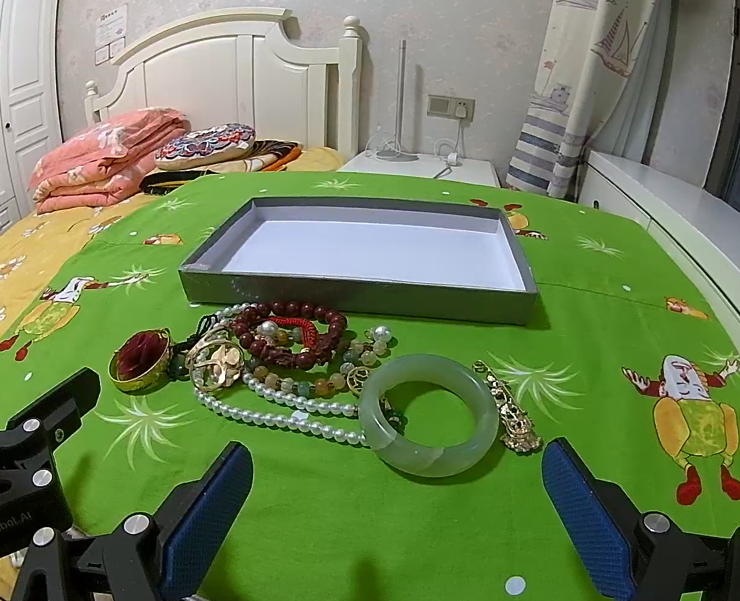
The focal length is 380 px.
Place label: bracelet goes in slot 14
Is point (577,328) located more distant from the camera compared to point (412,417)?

Yep

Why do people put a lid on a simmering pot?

A lid keeps heat and steam in, so the food cooks faster.

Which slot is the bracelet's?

The bracelet goes in slot 14.

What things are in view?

There is a shallow open box, a bangle, beaded jewellery, a printed cloth, a bed with folded bedding, a curtain and a gripper.

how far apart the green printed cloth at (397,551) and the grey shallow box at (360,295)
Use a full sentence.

Measured in 3D, the distance from the green printed cloth at (397,551) to the grey shallow box at (360,295) is 7.2 inches.

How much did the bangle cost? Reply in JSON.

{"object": "bangle", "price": null, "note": "can't tell from the photo"}

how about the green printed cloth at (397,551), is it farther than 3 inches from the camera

Yep

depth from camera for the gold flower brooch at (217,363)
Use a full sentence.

From where the picture was taken, the gold flower brooch at (217,363) is about 9.4 inches away.

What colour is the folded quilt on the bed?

The folded quilt is pink.

